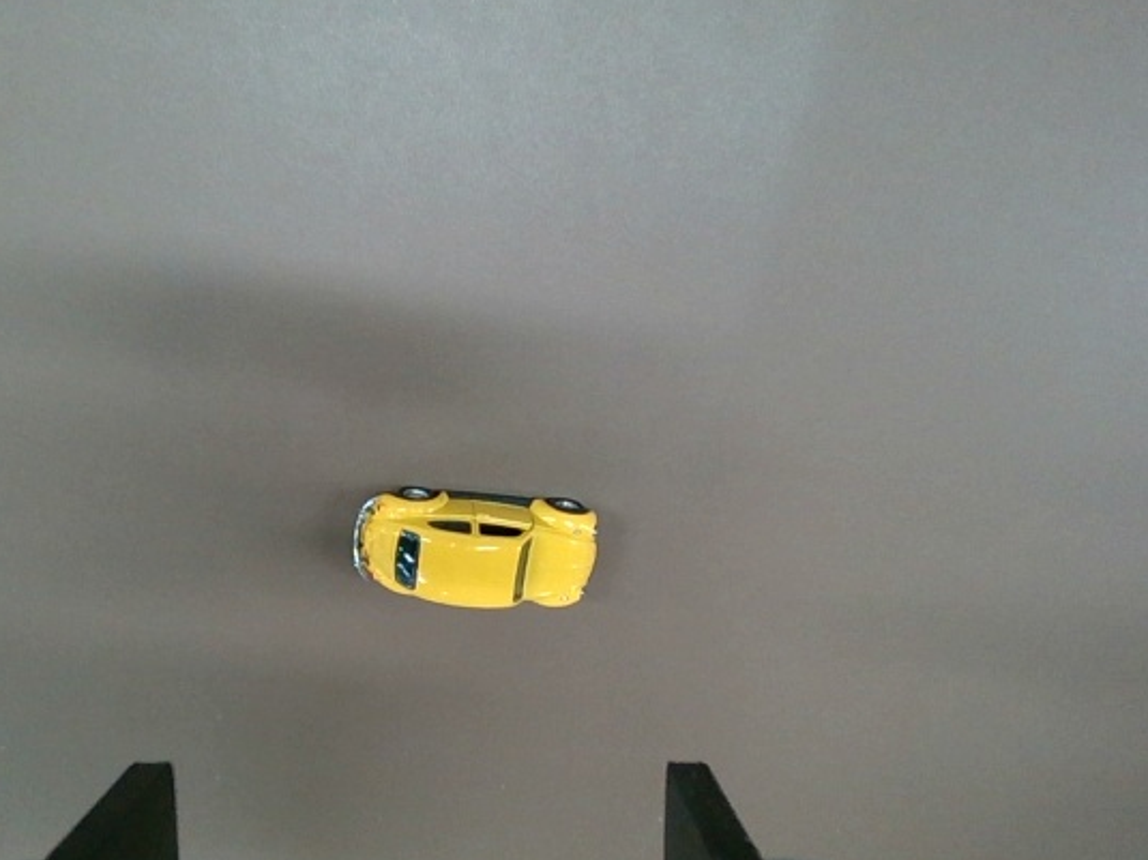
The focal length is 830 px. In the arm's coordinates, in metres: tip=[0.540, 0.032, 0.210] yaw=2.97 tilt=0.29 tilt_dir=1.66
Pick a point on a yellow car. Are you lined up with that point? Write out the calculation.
Yellow car: pixel (466, 550)
Spot straight below the gripper: (413, 427)
Error right in the image ≈ 0.021 m
Error up in the image ≈ -0.043 m
Image right, in the arm's axes = (cos(yaw), sin(yaw)) = (cos(2.97), sin(2.97)) = (-0.985, 0.171)
Image up, in the arm's axes = (-sin(yaw), cos(yaw)) = (-0.171, -0.985)
Move = error right · image right + error up · image up = 0.021 · (-0.985, 0.171) + (-0.043) · (-0.171, -0.985) = (-0.013, 0.046) m
New position = tip + move = (0.540, 0.032) + (-0.013, 0.046) = (0.527, 0.078) m
Length of the move = √((-0.013)² + 0.046²) = 0.048 m
Lined up (within 0.02 m)? 0.048 ≥ 0.02, so no
